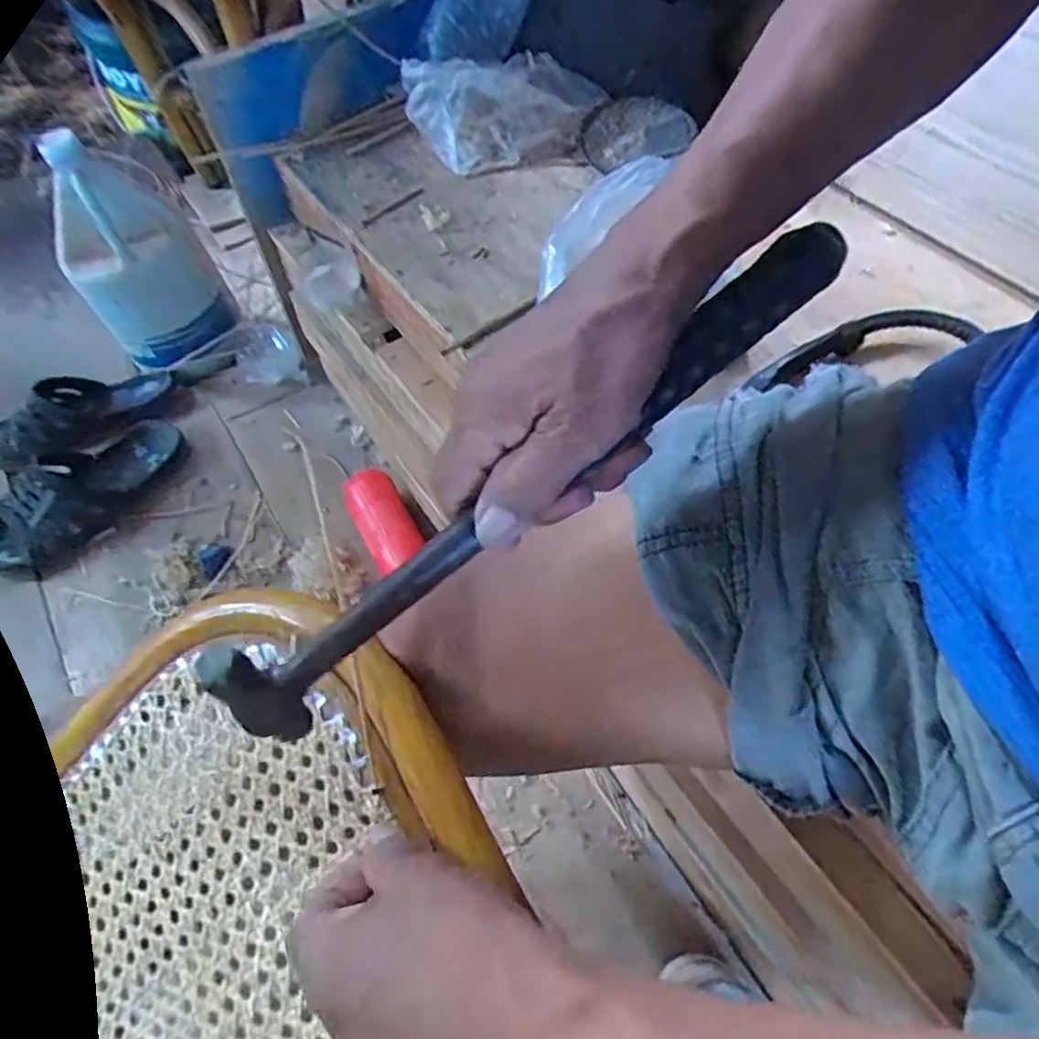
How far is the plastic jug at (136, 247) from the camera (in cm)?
83.8
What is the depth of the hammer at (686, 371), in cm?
27.4
